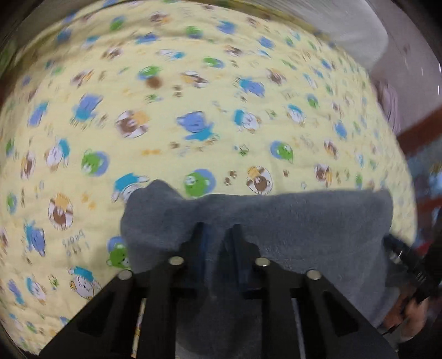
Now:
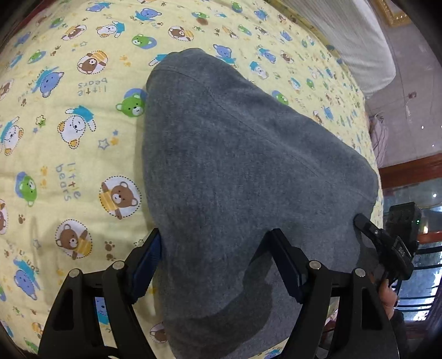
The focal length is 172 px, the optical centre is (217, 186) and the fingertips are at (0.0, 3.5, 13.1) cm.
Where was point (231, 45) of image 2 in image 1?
[201, 103]
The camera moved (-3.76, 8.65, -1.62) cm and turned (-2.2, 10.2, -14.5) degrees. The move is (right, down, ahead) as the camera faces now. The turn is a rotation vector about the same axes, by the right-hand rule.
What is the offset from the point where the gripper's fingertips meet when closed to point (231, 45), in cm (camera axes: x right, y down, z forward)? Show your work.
Match in image 1: (201, 103)
Lens distortion: too large to triangulate
Depth ≈ 16.4 cm
Right of the camera ≈ 1.8 cm
Down from the camera ≈ -18.1 cm
From the fingertips = (right, down, depth) − fingertips = (1.8, -18.1, 16.4) − (0.0, 3.5, 13.1) = (1.8, -21.6, 3.3) cm
If I closed now, would that point be between the fingertips? no
